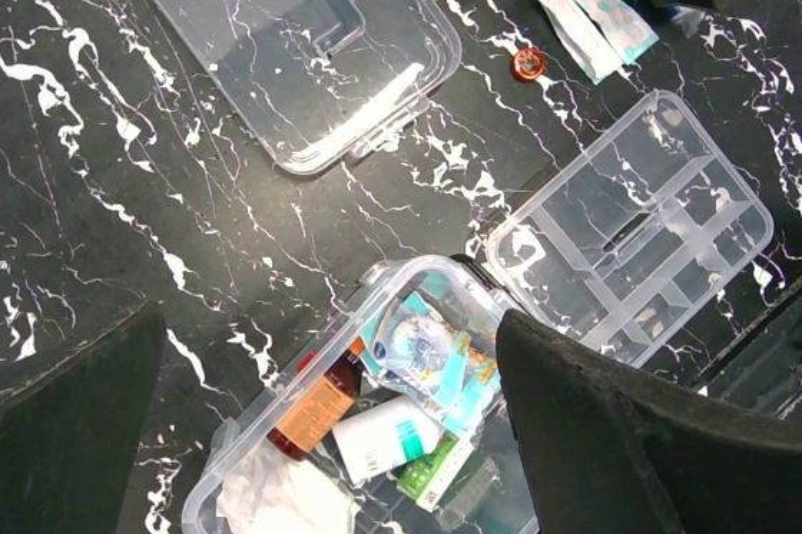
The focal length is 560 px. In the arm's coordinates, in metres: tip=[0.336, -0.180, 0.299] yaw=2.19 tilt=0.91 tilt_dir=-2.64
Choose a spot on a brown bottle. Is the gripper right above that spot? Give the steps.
Brown bottle: at (332, 395)
Going straight down, the gripper lands at: (279, 282)
Offset right in the image ≈ 0.034 m
Offset up in the image ≈ -0.077 m
Image right, in the arm's axes = (cos(yaw), sin(yaw)) = (cos(2.19), sin(2.19)) = (-0.580, 0.814)
Image up, in the arm's axes = (-sin(yaw), cos(yaw)) = (-0.814, -0.580)
Move = offset right × image right + offset up × image up = 0.034 × (-0.580, 0.814) + (-0.077) × (-0.814, -0.580) = (0.043, 0.072) m
New position = tip + move = (0.336, -0.180) + (0.043, 0.072) = (0.379, -0.108) m
Distance to move = √(0.043² + 0.072²) = 0.084 m
Lined up (within 0.02 m)? 0.084 ≥ 0.02, so no
